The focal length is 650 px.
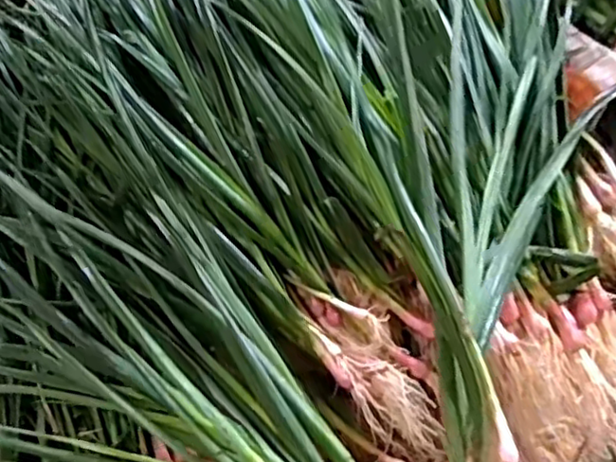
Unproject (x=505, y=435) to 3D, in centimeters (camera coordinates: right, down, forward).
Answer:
(9.2, 9.9, 32.0)

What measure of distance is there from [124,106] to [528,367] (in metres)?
0.339

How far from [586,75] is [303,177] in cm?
26.8

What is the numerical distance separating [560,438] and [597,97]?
0.901 feet

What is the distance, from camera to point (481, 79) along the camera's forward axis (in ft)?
1.901

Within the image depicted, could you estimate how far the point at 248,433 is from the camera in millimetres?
386

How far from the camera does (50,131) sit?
0.565m

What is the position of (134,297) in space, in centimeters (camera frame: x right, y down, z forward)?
(-13.4, 5.2, 48.3)

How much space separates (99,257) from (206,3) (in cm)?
22.1

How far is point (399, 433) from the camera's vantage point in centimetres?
45.3

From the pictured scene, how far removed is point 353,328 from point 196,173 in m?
0.162

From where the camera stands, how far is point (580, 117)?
0.577 metres

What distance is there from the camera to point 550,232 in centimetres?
54.1

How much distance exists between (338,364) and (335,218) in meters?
0.110

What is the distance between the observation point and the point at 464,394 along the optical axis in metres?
0.367

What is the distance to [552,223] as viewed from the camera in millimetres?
545

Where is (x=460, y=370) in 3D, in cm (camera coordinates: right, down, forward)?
(8.2, 7.9, 37.2)

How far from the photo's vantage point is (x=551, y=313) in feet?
1.610
